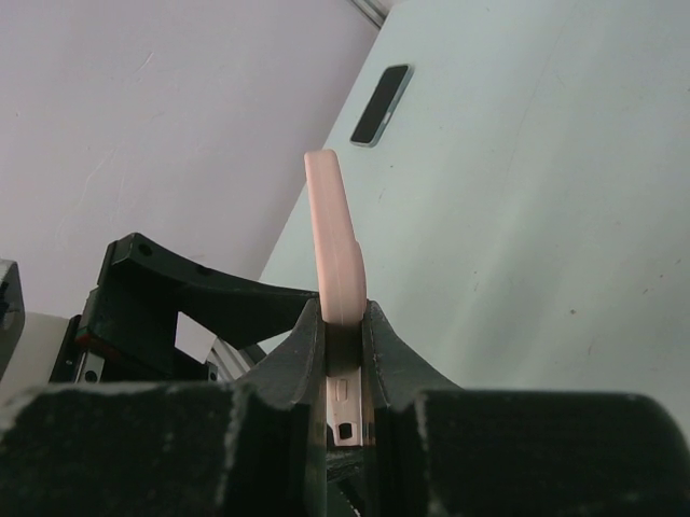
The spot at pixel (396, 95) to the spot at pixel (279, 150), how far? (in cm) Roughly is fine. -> That's roughly 27cm.
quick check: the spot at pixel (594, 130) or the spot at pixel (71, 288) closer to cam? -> Should be the spot at pixel (594, 130).
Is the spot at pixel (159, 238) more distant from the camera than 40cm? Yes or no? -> yes
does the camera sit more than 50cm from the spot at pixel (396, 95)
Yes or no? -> yes
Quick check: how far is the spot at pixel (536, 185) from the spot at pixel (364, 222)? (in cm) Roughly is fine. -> About 27cm, straight-line.
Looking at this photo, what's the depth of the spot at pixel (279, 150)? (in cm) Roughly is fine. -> The depth is 84cm.
